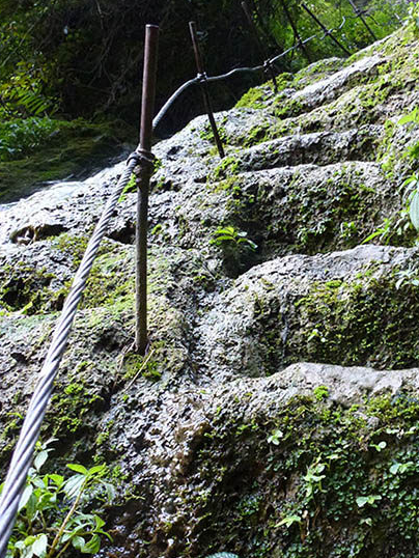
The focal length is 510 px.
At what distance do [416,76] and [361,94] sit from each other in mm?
473

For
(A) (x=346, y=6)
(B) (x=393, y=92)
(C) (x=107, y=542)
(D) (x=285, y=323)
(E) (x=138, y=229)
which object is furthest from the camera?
(A) (x=346, y=6)

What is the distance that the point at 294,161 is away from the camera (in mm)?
4073

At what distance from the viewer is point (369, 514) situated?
5.73 feet

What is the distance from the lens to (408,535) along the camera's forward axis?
5.46ft

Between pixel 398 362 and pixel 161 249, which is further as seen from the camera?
pixel 161 249

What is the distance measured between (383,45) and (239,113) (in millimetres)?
1656

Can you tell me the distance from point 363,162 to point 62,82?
18.6 feet

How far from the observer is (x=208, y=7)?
763 centimetres

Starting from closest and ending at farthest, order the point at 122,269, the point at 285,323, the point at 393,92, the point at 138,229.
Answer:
the point at 138,229 → the point at 285,323 → the point at 122,269 → the point at 393,92

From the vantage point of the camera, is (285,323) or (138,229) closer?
(138,229)

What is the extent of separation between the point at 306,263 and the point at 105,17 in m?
6.26

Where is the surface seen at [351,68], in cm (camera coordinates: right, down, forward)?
(136, -201, 484)

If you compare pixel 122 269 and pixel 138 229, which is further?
pixel 122 269

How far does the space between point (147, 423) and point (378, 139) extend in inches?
106

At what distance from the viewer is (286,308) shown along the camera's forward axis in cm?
286

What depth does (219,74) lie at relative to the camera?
793 cm

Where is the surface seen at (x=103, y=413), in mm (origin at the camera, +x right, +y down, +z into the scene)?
(-495, 631, 2437)

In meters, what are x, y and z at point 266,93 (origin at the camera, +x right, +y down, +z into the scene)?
(0.67, -2.16, 5.99)

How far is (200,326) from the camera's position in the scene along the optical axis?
2.98 m

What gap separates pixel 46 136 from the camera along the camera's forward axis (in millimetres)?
6805

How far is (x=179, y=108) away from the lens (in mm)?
7733

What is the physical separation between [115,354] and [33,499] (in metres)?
0.94
